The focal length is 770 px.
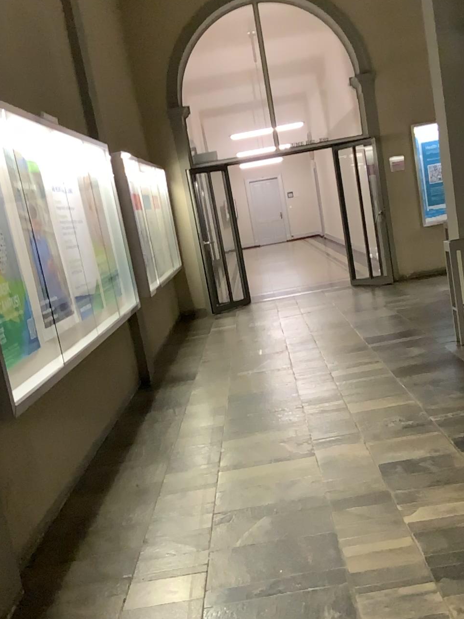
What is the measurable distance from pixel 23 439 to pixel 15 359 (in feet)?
1.49

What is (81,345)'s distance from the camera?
4.77m

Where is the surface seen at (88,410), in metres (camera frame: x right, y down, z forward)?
(-0.92, 0.65, 4.99)

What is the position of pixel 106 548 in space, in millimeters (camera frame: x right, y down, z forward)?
(-592, 1131, 3614)

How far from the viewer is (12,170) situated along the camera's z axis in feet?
14.6

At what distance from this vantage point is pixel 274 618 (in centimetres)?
274

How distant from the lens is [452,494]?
3.52 metres

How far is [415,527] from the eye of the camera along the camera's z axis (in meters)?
3.25

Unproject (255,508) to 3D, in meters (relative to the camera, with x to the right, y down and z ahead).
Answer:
(0.12, 1.00, 3.80)

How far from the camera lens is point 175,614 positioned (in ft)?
9.47

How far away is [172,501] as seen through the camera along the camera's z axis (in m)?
4.07

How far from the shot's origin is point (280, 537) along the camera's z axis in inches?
134

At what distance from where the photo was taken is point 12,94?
5.07 m
